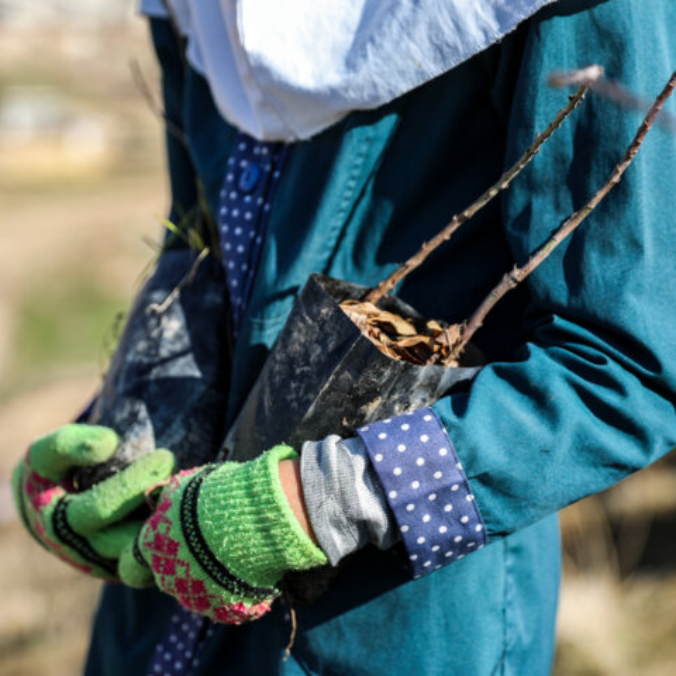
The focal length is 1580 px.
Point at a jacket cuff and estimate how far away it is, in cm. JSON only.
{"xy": [424, 489], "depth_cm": 104.2}
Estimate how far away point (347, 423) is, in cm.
107.1
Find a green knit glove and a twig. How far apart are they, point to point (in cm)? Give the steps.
Green knit glove: pixel (221, 540), depth ≈ 105.7 cm
Twig: pixel (495, 190), depth ≈ 105.3 cm
Difference across the image ≈ 29.6 cm
Depth difference = 105.7 - 105.3 = 0.4 cm
Straight-line distance = sqrt(difference across the image^2 + depth difference^2) = sqrt(29.6^2 + 0.4^2) = 29.6 cm
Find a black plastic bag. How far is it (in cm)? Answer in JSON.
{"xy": [333, 387], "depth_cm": 106.5}
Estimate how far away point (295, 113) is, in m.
1.149
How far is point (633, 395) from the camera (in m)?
1.045
